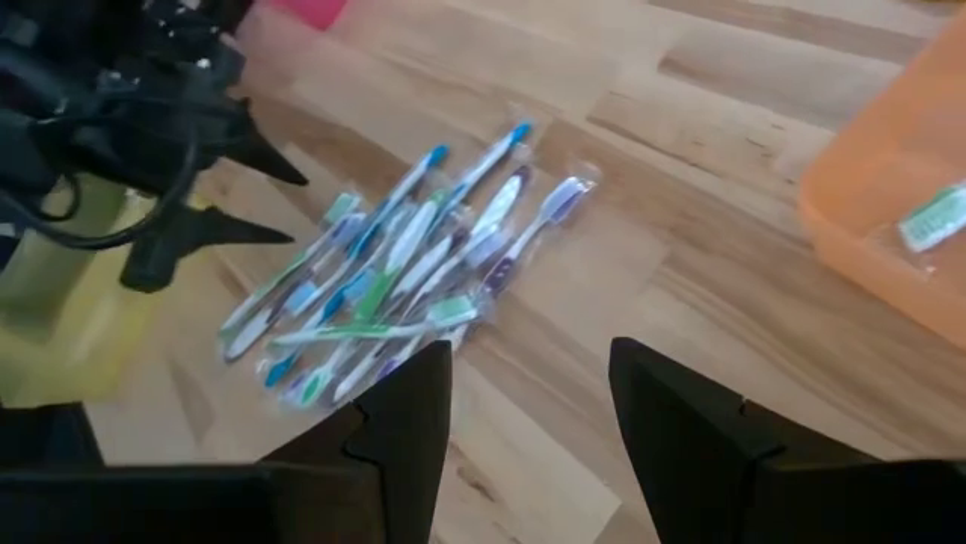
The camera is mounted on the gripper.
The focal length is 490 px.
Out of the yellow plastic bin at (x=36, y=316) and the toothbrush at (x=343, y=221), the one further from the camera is the yellow plastic bin.
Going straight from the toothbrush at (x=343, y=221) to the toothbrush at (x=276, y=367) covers 130mm.
